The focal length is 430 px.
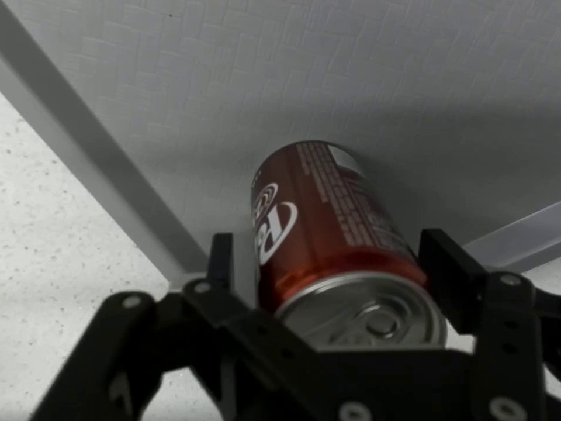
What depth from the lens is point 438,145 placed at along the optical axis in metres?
0.213

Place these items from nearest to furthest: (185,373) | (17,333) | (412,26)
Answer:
(412,26) < (17,333) < (185,373)

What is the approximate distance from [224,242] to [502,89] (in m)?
0.147

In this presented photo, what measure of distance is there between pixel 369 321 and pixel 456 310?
0.090ft

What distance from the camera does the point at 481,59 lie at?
19.7cm

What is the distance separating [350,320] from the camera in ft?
0.451

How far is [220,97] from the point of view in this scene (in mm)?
194

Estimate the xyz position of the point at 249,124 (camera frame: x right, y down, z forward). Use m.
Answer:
(-0.015, -0.040, 0.201)

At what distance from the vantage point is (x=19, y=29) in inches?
6.53

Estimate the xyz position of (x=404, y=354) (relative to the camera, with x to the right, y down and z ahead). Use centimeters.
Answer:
(2.7, 3.2, 9.8)

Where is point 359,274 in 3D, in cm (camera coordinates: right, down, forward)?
(2.4, 1.9, 13.1)

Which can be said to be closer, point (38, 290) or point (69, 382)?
point (69, 382)

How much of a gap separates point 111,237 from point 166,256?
0.108 ft

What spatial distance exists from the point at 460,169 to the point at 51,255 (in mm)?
217

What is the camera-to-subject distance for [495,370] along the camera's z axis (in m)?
0.083

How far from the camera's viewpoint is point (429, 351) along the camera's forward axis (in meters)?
0.099

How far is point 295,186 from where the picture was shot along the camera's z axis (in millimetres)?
174

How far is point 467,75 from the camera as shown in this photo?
0.199 meters

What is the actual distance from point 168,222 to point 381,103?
118mm

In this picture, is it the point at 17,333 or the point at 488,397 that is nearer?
the point at 488,397

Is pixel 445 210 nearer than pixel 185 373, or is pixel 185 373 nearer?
pixel 445 210

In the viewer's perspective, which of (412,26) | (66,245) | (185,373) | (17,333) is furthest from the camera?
(185,373)

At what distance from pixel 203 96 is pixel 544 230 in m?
0.188
